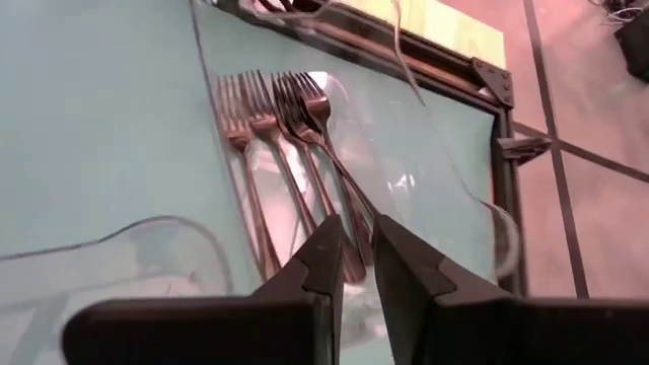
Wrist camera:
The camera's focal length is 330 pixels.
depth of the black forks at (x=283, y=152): 316 mm
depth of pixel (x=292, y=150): 318 mm
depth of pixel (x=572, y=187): 1766 mm
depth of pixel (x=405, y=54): 413 mm
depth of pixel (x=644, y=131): 2216 mm
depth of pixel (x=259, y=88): 333 mm
